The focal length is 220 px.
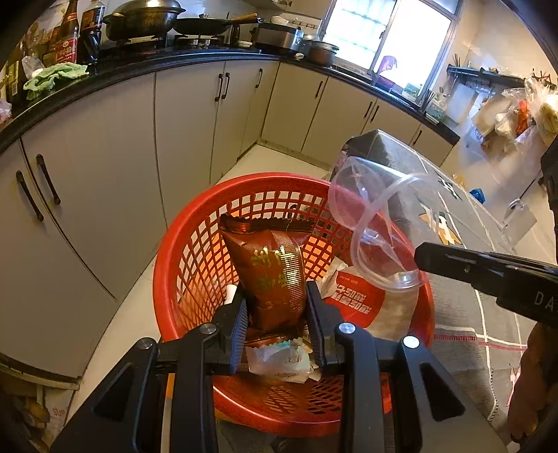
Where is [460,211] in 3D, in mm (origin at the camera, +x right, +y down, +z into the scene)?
(392, -43, 333)

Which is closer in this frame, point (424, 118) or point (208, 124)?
point (208, 124)

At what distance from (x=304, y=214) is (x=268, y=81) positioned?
136.7 cm

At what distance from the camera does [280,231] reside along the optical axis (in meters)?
0.111

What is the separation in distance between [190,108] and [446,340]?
0.868 metres

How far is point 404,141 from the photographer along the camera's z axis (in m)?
1.277

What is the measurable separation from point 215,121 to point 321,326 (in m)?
0.991

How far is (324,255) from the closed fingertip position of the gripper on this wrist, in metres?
0.110

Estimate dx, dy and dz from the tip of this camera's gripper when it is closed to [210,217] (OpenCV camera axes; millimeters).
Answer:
(-57, -47, 44)

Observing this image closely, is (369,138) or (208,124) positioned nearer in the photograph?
(369,138)

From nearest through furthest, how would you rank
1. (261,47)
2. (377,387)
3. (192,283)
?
(377,387)
(192,283)
(261,47)

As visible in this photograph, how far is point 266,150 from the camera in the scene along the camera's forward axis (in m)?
1.648

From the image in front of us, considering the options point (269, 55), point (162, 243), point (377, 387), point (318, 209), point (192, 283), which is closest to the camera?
point (377, 387)

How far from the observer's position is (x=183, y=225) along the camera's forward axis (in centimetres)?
13.4

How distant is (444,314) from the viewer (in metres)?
0.141

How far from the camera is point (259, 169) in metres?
1.452

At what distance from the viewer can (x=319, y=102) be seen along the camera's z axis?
4.278ft

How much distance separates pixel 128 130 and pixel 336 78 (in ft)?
4.364

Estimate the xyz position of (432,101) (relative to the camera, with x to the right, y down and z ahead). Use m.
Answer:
(1.370, -1.145, 1.253)

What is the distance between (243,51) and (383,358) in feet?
3.855

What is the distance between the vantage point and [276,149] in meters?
1.684

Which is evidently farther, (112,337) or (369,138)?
(112,337)

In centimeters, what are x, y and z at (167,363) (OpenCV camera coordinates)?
(-4.1, 4.9, 6.1)

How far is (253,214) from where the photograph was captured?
0.206 meters

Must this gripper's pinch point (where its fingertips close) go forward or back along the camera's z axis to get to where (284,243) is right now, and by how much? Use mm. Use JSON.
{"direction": "back", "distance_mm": 26}

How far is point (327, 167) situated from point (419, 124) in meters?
0.828

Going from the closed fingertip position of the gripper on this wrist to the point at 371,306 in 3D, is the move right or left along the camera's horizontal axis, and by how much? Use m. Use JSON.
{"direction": "right", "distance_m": 0.078}
